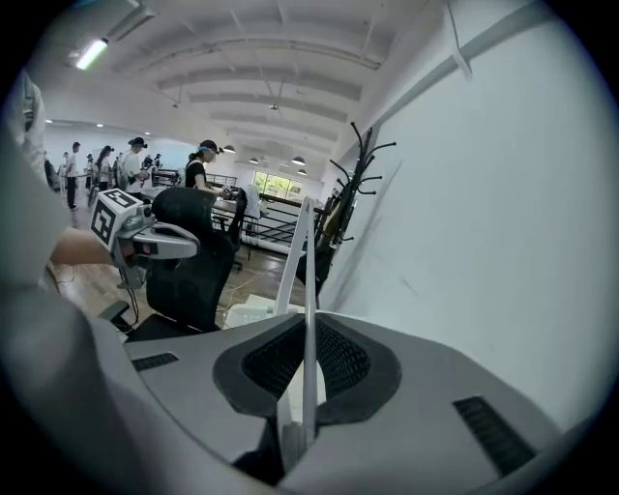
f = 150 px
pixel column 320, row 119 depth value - 3.534 m.
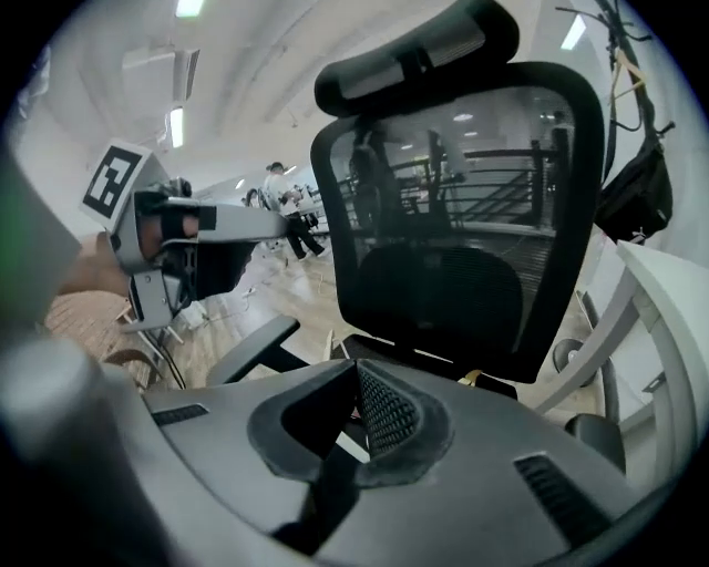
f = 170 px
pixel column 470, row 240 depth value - 0.216 m.
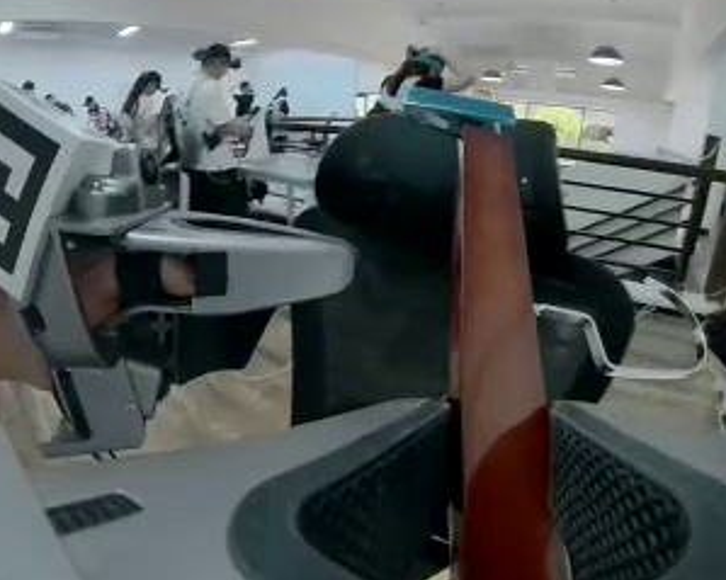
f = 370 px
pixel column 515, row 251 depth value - 0.123 m.
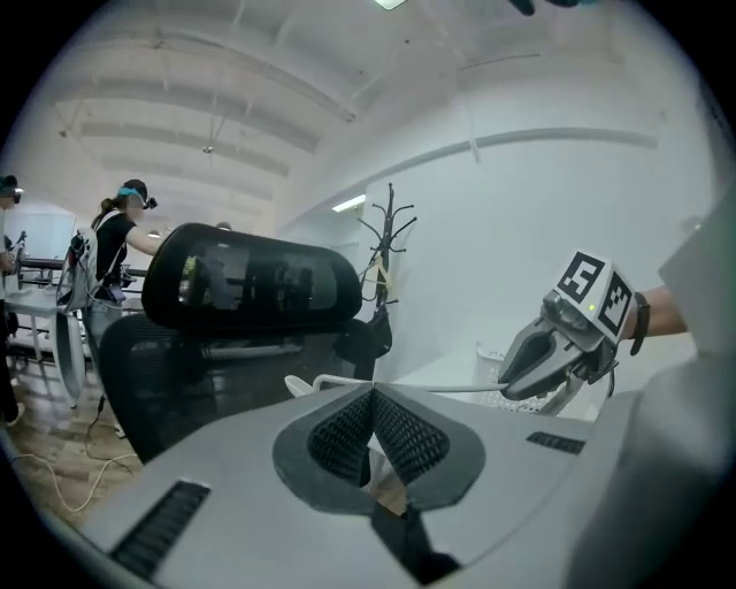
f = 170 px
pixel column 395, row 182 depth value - 1.303 m.
